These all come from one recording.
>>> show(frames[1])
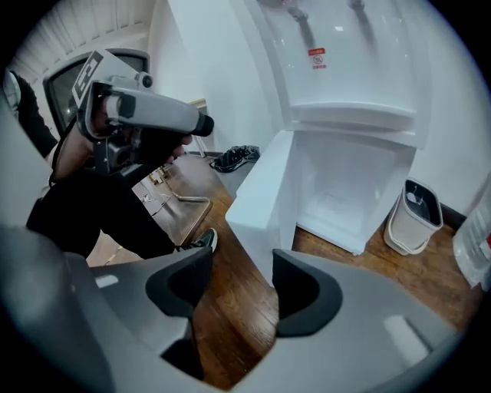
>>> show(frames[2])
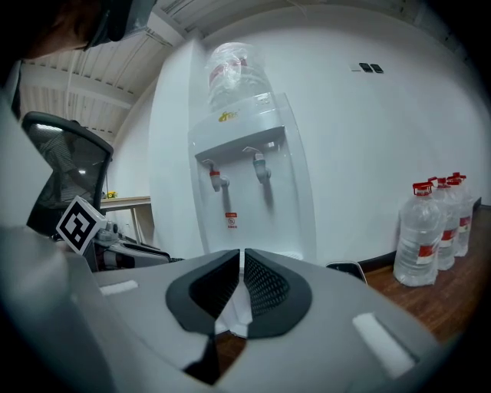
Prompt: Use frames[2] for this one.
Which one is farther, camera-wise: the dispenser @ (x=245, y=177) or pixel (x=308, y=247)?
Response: The dispenser @ (x=245, y=177)

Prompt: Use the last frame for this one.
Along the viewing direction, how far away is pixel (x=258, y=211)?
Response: 10.7 in

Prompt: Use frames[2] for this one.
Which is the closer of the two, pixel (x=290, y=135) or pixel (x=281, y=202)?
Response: Pixel (x=290, y=135)

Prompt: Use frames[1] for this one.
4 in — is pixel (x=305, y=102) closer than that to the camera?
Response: No

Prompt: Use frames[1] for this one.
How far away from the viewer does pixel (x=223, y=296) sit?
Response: 13.5 in

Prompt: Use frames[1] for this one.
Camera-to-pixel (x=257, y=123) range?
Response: 20.0 in

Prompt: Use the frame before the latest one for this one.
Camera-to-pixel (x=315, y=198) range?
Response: 16.8 in

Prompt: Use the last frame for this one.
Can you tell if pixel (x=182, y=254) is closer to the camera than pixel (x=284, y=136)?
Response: No

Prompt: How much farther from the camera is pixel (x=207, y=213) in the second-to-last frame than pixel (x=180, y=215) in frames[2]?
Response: 5.6 in

